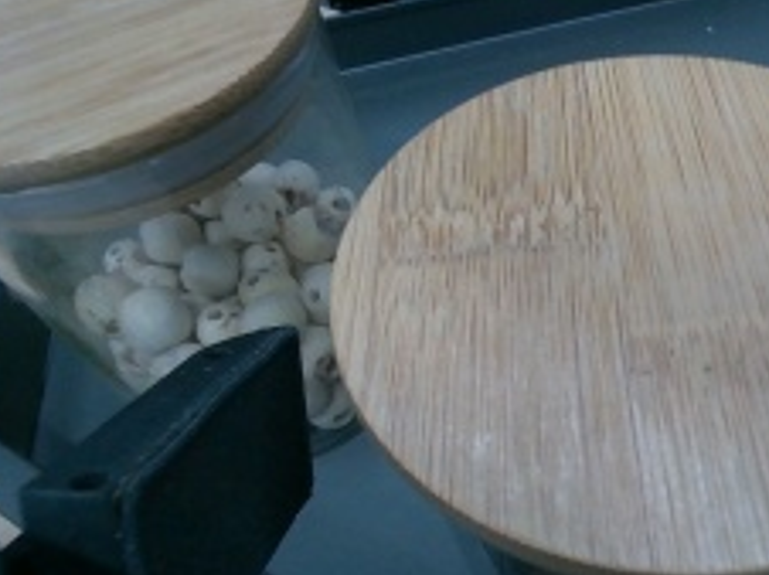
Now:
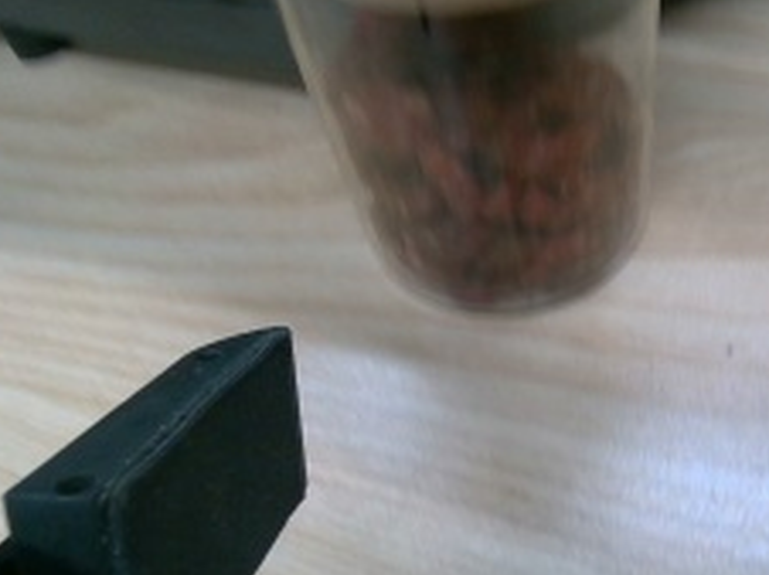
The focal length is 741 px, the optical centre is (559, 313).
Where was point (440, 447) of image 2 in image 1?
out of view
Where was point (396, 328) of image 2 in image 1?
out of view
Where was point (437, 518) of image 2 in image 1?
out of view
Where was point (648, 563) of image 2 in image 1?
out of view
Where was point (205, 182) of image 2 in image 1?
out of view
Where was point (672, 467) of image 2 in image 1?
out of view
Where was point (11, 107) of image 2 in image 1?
out of view
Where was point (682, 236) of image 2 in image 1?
out of view
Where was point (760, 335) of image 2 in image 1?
out of view
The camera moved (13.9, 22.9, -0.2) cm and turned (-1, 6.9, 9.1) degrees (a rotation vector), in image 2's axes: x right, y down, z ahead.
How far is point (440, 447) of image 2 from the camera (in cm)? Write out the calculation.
Same point in image 1: out of view, so can't triangulate
Depth: about 15.6 cm
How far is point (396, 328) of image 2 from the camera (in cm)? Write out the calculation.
Same point in image 1: out of view, so can't triangulate
Depth: about 17.5 cm
